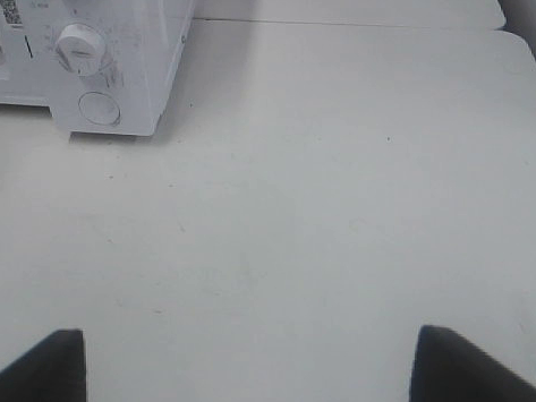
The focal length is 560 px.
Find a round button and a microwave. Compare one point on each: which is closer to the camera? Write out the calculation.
Round button: at (99, 108), depth ≈ 50.7 cm
Microwave: at (86, 44), depth ≈ 44.3 cm
Depths: 44.3 < 50.7
Closer: microwave
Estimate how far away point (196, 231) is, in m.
0.469
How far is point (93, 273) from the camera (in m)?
0.440
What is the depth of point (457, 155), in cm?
53.4
